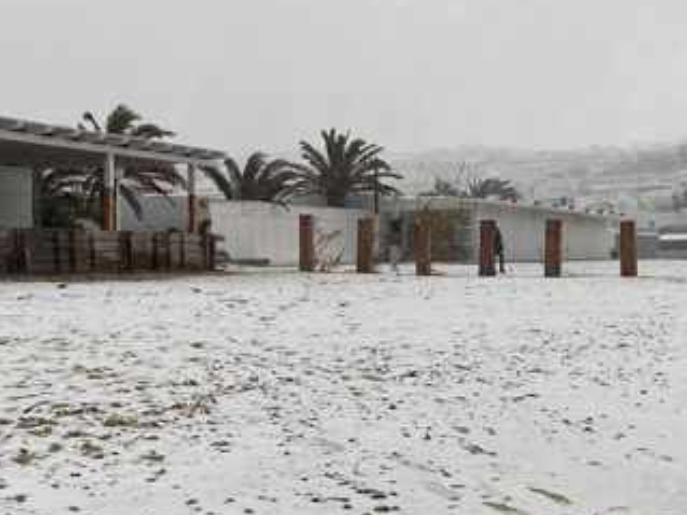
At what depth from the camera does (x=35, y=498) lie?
3.07 metres

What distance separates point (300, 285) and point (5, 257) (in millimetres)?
6289

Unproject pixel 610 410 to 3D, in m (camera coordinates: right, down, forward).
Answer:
(1.54, 0.89, 5.25)

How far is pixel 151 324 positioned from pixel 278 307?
240 cm

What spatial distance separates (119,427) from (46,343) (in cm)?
271

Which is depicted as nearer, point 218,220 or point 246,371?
point 246,371

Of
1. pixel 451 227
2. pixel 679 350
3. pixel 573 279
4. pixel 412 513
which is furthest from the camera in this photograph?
pixel 451 227

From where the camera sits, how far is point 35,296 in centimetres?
1031

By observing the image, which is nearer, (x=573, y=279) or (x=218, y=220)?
(x=573, y=279)

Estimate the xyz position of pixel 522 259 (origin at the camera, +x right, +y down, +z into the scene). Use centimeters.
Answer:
(806, 13, 4101)

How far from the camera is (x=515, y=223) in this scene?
4179 cm

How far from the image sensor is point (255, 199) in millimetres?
32494

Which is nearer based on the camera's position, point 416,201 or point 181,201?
point 181,201

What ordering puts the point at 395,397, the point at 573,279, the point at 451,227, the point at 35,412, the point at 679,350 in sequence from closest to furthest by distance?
the point at 35,412, the point at 395,397, the point at 679,350, the point at 573,279, the point at 451,227

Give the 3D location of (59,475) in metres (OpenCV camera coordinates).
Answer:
(-1.11, 0.85, 3.35)

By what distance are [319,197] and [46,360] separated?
29.8 meters

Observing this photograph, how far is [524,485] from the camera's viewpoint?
12.1 feet

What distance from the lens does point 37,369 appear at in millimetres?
5484

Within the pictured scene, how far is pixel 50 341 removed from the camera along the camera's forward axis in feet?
21.8

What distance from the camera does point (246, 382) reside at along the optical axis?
537 cm

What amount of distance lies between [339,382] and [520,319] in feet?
14.4

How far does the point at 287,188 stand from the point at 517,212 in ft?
44.2

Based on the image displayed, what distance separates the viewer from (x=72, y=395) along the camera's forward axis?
4.78m
